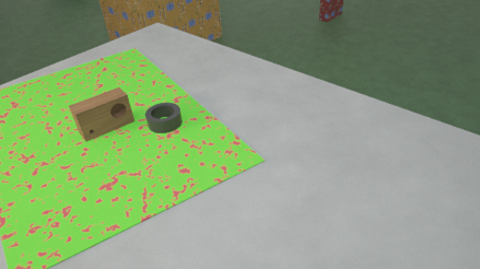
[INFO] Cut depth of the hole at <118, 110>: 1.5cm
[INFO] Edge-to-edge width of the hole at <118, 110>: 2.2cm
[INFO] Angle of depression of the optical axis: 37 degrees
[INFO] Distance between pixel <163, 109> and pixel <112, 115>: 6.9cm
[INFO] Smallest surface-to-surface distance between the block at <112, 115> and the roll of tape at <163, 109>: 2.1cm
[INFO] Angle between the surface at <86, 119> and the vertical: 0 degrees
